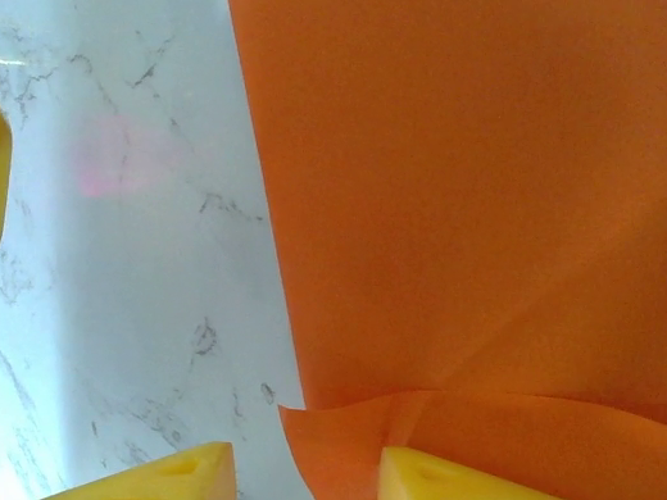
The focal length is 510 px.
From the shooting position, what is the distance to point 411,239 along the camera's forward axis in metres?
0.083

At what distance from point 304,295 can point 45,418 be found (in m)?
0.239

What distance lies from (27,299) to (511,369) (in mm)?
251

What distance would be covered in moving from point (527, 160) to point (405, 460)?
5.0 centimetres

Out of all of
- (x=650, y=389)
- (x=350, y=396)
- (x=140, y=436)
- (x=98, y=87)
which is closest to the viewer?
(x=650, y=389)

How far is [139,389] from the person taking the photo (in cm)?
16.9

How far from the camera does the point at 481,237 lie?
7.5 centimetres

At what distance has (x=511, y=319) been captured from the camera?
74mm

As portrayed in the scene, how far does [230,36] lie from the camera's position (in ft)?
0.346

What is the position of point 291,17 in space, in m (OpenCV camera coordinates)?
(-0.008, -0.042, 0.093)

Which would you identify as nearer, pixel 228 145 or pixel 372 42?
pixel 372 42

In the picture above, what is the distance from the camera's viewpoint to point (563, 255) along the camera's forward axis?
67 mm

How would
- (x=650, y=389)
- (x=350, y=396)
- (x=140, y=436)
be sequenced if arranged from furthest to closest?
(x=140, y=436) → (x=350, y=396) → (x=650, y=389)

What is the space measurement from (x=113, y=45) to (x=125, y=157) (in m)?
0.031

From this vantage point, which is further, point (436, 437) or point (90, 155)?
point (90, 155)

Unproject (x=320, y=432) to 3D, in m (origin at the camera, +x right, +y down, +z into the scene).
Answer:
(-0.003, 0.036, 0.099)

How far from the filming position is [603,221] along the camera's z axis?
0.209 ft

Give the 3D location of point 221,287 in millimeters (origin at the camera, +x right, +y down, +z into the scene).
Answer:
(-28, 9, 123)

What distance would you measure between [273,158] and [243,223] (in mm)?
18

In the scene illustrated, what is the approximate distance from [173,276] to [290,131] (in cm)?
6.2

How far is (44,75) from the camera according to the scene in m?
0.179

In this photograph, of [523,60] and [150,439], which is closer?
[523,60]

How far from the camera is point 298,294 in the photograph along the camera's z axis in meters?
0.104
